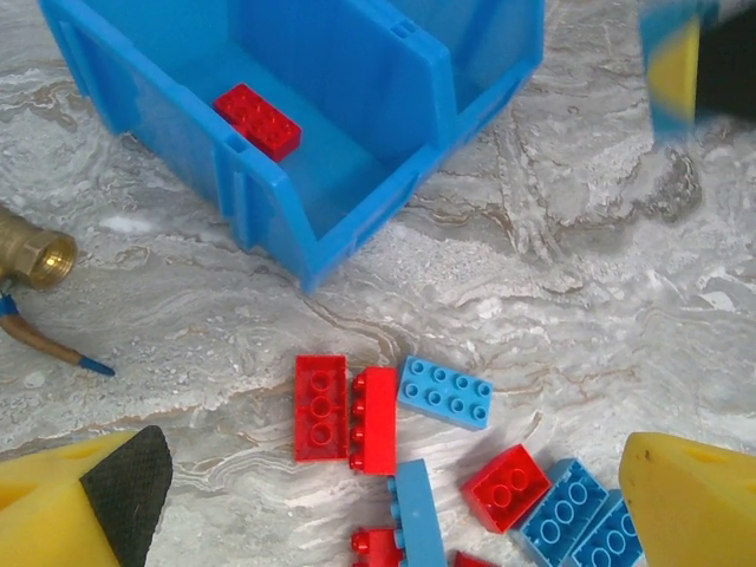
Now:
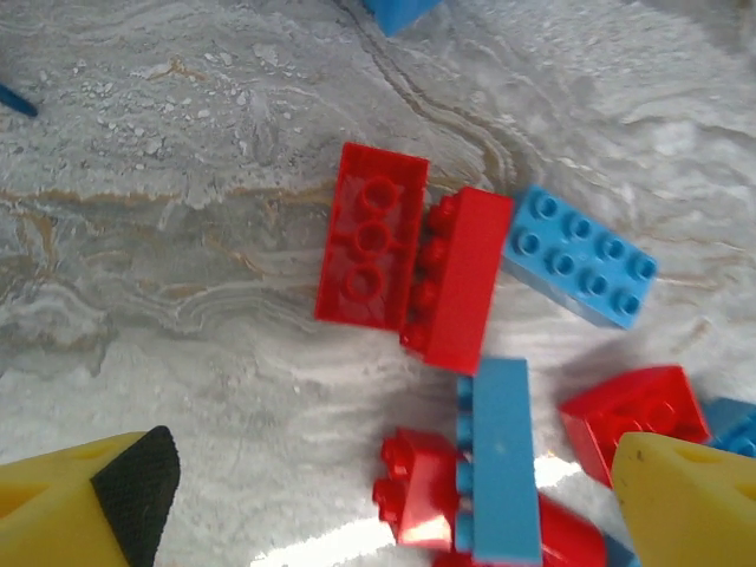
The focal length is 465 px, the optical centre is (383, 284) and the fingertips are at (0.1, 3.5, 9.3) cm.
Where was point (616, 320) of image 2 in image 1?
[476, 424]
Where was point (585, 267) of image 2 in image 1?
[448, 396]
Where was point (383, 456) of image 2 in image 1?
[352, 546]
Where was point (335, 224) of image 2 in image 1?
[298, 403]
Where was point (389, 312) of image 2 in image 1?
[339, 448]
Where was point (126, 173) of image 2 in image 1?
[168, 397]
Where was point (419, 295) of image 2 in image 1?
[355, 434]
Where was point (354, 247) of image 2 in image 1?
[311, 414]
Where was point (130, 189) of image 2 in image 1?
[170, 406]
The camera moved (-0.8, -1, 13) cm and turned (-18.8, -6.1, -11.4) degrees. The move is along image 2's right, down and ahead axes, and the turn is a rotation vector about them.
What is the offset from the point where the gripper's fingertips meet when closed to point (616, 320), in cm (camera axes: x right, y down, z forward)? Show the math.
In image 1: (476, 424)
Lens distortion: small
Without the rotation = (476, 424) rotated by (18.8, 6.1, 11.4) degrees = (509, 290)
Shift in x = 509 - 616 = -107 px
Pixels from centre = 509 - 383 = 126 px
Depth = (focal length * move right - pixels from centre * move ahead) / shift = (465 * (-0.8) - 126 * 13) / (-107) = (-372 - 1638) / (-107) = -2010 / (-107) = 18.8 cm
Right of the camera = (x - centre x) * depth / focal length = (616 - 383) * 18.8 / 465 = 9.4 cm
Down from the camera = (y - centre y) * depth / focal length = (320 - 284) * 18.8 / 465 = 1.5 cm
Offset = (right, down, depth) - fingertips = (9.4, 1.5, 18.8) - (0.1, 3.5, 9.3) = (9.3, -2.0, 9.5) cm
Would closing now pinch that exact spot? no
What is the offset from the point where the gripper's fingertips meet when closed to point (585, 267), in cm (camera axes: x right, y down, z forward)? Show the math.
In image 1: (448, 396)
Lens distortion: small
Without the rotation = (448, 396) rotated by (18.8, 6.1, 11.4) degrees = (489, 258)
Shift in x = 489 - 585 = -96 px
Pixels from centre = 489 - 383 = 106 px
Depth = (focal length * move right - pixels from centre * move ahead) / shift = (465 * (-0.8) - 106 * 13) / (-96) = (-372 - 1378) / (-96) = -1750 / (-96) = 18.2 cm
Right of the camera = (x - centre x) * depth / focal length = (585 - 383) * 18.2 / 465 = 7.9 cm
Down from the camera = (y - centre y) * depth / focal length = (267 - 284) * 18.2 / 465 = -0.7 cm
Offset = (right, down, depth) - fingertips = (7.9, -0.7, 18.2) - (0.1, 3.5, 9.3) = (7.8, -4.2, 8.9) cm
Would closing now pinch that exact spot? no
